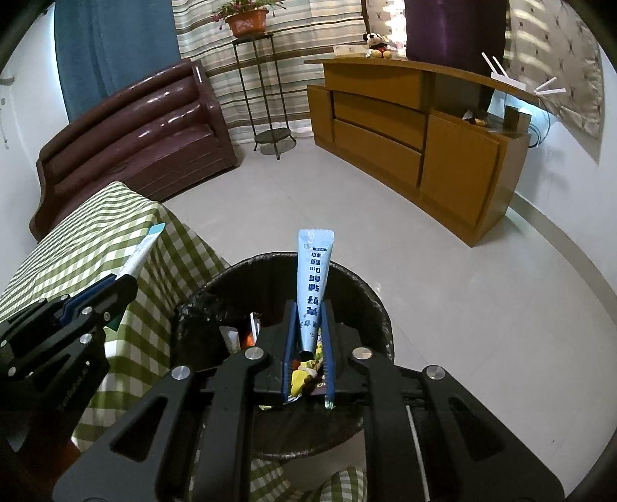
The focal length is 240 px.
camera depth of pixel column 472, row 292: 71 cm
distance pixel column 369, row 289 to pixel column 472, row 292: 73 cm
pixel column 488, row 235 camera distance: 88 cm
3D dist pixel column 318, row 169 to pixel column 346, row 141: 25 cm
